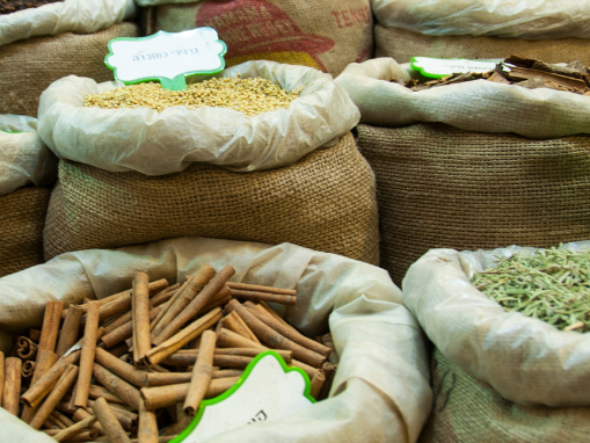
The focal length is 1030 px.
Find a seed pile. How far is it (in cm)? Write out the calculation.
Position in the image: (199, 95)
Edge pixels: (86, 97), (297, 93)
Size in pixels = √((297 - 86)² + (97 - 93)²) = 211 px
Physical size ≈ 23.2 cm
Depth = focal length · physical size / size in pixels = 1030 · 23.2 / 211 = 113.3 cm
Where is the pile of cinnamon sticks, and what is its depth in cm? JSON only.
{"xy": [145, 358], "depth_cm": 92.5}
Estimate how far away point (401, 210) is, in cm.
112.0
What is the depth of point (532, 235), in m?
1.069
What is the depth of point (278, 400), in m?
0.864
